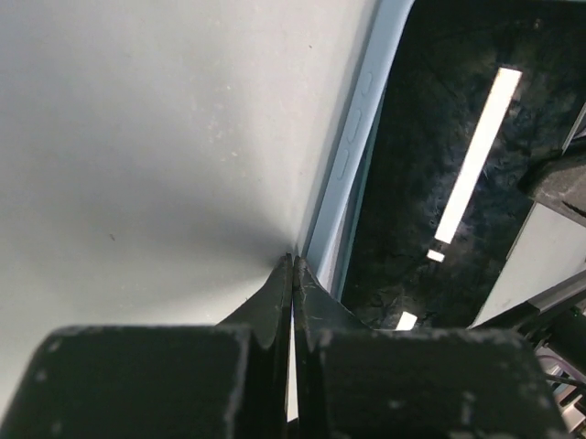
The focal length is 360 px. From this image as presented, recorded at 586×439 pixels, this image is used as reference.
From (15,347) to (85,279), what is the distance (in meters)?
0.030

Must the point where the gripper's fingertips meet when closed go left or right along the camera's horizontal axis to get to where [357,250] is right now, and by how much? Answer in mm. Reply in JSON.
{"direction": "right", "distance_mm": 30}

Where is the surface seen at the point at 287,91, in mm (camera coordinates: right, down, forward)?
(-3, -41, 110)

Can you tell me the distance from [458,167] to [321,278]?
7.4 cm

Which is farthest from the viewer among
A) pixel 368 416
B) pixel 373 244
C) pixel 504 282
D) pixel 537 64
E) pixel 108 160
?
pixel 504 282

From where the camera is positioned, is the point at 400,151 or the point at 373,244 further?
the point at 373,244

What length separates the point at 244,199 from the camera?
4.84 inches

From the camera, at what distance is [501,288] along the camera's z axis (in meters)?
0.314

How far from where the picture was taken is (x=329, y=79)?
0.378 ft

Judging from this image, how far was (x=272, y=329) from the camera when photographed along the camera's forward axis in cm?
7.6

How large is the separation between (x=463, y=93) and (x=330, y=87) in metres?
0.049

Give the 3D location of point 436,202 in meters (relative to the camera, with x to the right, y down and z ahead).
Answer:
(0.058, -0.008, 0.148)

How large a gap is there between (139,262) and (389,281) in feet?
0.363

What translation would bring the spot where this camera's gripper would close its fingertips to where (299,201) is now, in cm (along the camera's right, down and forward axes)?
(0.3, -2.6, -1.3)

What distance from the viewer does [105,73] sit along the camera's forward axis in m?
0.084

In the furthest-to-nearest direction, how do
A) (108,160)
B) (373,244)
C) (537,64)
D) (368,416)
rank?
1. (373,244)
2. (537,64)
3. (108,160)
4. (368,416)

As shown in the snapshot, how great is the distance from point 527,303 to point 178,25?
17.98 inches

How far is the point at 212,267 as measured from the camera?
132 millimetres

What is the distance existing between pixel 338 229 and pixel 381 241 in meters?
0.021

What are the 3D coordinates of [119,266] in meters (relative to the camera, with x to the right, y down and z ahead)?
(-0.056, 0.014, 0.112)

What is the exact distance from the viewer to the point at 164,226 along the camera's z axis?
113 mm

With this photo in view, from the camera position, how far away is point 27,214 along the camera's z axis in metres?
0.091

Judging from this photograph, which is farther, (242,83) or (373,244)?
(373,244)

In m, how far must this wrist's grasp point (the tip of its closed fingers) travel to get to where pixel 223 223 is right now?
0.038

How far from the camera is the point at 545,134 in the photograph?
127 millimetres

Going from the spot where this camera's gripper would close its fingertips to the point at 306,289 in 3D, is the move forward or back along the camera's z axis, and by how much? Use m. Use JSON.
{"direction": "back", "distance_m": 0.045}
